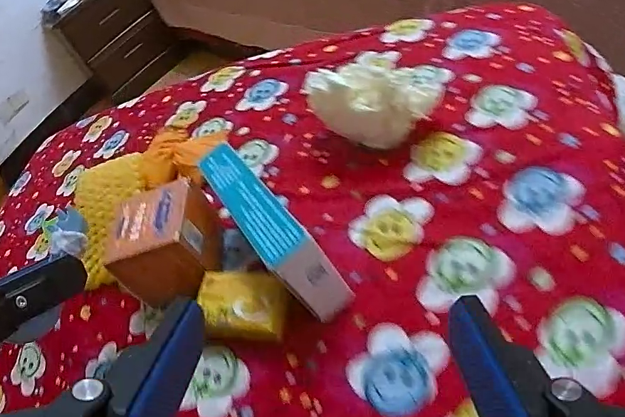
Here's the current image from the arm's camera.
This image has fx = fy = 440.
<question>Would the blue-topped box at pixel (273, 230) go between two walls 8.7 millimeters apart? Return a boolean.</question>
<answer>False</answer>
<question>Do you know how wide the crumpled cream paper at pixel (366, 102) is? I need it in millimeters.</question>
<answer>I'd estimate 44 millimeters.</answer>
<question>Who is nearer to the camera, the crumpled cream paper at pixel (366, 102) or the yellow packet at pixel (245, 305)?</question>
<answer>Closer: the yellow packet</answer>
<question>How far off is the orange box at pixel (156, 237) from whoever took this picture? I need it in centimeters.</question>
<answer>That's 19.6 centimeters.</answer>
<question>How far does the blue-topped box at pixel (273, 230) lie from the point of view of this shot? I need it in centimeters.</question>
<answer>Estimated at 16.7 centimeters.</answer>
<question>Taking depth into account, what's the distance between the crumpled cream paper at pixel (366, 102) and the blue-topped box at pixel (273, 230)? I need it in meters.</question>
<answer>Estimated: 0.093 meters.</answer>
